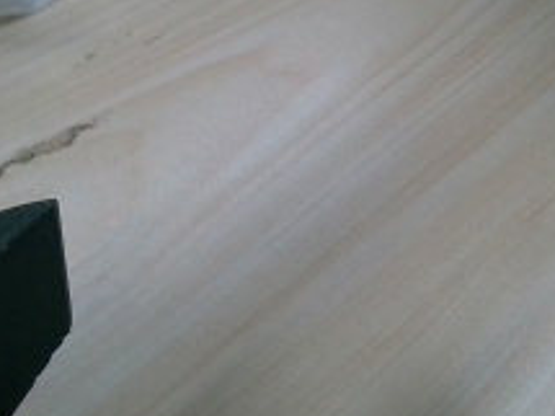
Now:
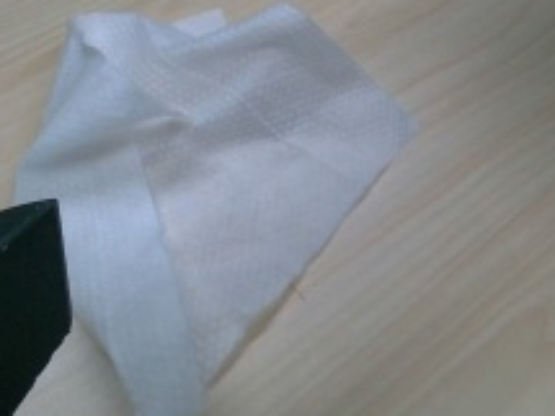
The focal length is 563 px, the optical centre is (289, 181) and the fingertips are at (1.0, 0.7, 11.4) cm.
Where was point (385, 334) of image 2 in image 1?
out of view
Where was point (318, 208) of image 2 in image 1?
out of view
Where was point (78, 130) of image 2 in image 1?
out of view
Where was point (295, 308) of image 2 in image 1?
out of view
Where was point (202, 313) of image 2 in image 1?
out of view
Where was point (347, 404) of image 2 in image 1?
[197, 14]
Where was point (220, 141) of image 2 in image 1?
out of view
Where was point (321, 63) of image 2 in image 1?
out of view
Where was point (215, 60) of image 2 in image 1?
out of view
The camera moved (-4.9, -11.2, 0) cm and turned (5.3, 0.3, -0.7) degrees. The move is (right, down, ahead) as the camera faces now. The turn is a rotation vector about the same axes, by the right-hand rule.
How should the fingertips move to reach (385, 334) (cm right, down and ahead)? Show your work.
Match in image 1: out of view, so can't triangulate
Estimated depth ~ 20.1 cm
Right of the camera = (x - centre x) * depth / focal length = (385 - 289) * 20.1 / 563 = 3.4 cm
Down from the camera = (y - centre y) * depth / focal length = (334 - 181) * 20.1 / 563 = 5.5 cm
Offset = (right, down, depth) - fingertips = (3.4, 5.5, 20.1) - (1.0, 0.7, 11.4) = (2.4, 4.8, 8.7) cm
Between the fingers? no
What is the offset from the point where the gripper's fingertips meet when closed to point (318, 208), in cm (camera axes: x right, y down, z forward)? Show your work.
Match in image 1: out of view, so can't triangulate
Estimated depth ~ 22.9 cm
Right of the camera = (x - centre x) * depth / focal length = (318 - 289) * 22.9 / 563 = 1.2 cm
Down from the camera = (y - centre y) * depth / focal length = (208 - 181) * 22.9 / 563 = 1.1 cm
Offset = (right, down, depth) - fingertips = (1.2, 1.1, 22.9) - (1.0, 0.7, 11.4) = (0.2, 0.4, 11.5) cm
Between the fingers? no
